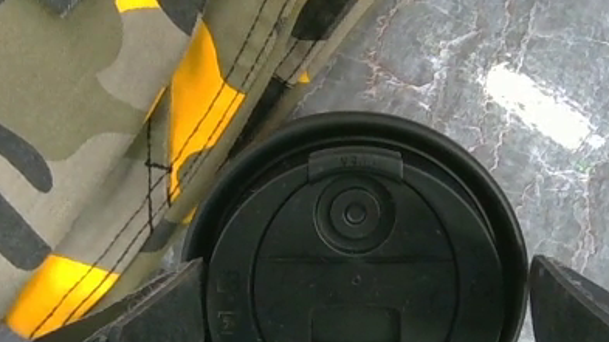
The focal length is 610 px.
Q: Approach-axis distance from fingertips to the camo cloth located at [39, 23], please.
A: About 8.4 cm.
Q: I need to line up with the takeout coffee. How far sideways?
A: Left by 0.2 cm.
Q: How big is the sideways gap from the hand to the camo cloth, and which way?
A: Left by 10.5 cm.
